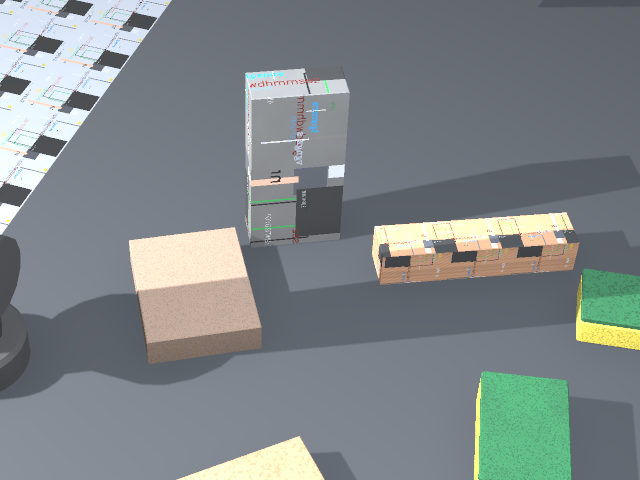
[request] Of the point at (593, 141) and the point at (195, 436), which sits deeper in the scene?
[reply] The point at (593, 141).
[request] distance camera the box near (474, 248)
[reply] 3.9 ft.
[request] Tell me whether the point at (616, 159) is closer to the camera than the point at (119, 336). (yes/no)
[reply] No.
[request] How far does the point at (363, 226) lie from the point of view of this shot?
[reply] 4.1 ft.
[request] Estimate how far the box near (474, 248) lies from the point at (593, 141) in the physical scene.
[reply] 0.8 ft.
